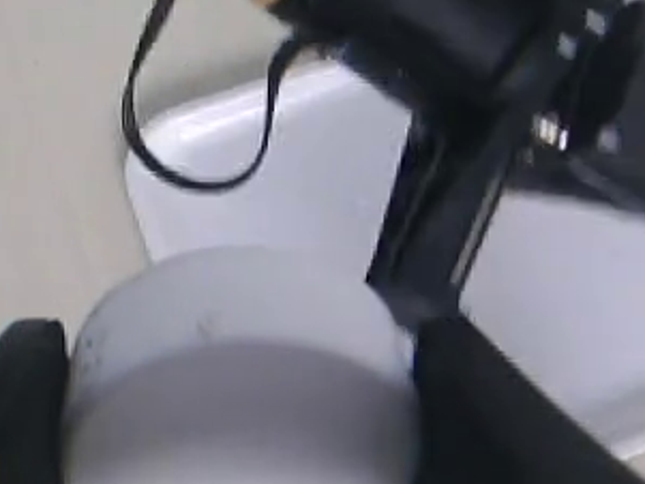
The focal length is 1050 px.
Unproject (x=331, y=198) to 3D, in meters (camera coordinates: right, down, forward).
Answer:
(0.004, -0.018, 0.448)

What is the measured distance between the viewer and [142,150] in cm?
45.3

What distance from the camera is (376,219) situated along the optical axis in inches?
17.51

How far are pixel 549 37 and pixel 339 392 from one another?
0.161 m

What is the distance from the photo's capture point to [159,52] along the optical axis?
47.4 cm

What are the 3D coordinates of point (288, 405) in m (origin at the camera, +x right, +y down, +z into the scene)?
(-0.003, 0.014, 0.097)

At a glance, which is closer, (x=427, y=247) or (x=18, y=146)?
(x=427, y=247)

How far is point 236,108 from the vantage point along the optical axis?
45.9 cm

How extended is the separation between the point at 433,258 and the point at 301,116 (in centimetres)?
21.5

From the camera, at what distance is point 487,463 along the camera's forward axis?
0.313 feet

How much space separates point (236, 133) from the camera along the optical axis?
457mm

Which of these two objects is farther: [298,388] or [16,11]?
[16,11]

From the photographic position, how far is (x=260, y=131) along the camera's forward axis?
45.8 centimetres

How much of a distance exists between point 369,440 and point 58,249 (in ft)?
1.162

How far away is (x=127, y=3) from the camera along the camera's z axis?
483 millimetres

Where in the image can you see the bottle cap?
(238, 446)

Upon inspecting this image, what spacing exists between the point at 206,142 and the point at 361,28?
214 mm

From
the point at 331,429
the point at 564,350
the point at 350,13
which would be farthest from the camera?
the point at 564,350
